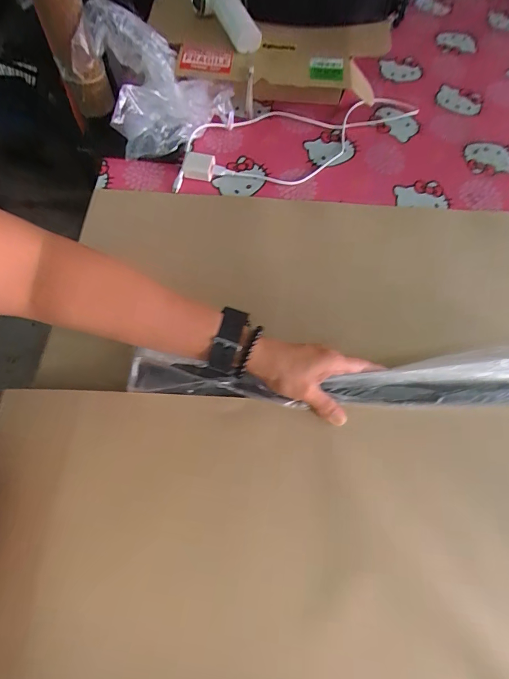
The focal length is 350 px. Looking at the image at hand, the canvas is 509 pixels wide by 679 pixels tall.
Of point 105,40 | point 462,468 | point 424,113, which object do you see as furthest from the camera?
point 424,113

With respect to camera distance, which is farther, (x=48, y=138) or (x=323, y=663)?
(x=48, y=138)

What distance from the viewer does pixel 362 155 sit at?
0.559 meters

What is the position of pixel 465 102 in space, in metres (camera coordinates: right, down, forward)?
(0.374, -0.421, 0.612)

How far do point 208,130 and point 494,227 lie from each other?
44.1cm

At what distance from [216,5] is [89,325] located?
565mm

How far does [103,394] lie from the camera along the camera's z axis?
356 mm

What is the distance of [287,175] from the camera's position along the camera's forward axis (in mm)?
546

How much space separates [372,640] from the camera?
0.973ft

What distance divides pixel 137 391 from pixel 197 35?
24.65 inches

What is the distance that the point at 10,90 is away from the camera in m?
0.937

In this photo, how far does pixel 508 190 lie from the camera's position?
0.527 meters

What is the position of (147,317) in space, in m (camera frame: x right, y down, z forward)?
(-0.096, -0.020, 0.309)

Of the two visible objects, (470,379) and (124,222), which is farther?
(124,222)

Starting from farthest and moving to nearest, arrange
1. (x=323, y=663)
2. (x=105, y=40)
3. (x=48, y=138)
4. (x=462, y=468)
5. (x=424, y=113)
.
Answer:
(x=48, y=138) > (x=424, y=113) > (x=105, y=40) > (x=462, y=468) > (x=323, y=663)

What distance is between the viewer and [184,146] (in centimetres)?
53.0

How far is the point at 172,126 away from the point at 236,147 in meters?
0.102

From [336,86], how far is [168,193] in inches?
12.05

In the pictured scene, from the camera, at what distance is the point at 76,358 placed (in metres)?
0.423

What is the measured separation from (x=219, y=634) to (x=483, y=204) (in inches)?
25.11

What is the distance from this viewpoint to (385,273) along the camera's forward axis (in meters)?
0.449

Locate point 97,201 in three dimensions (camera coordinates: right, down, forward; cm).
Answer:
(-24.0, -21.1, 52.8)
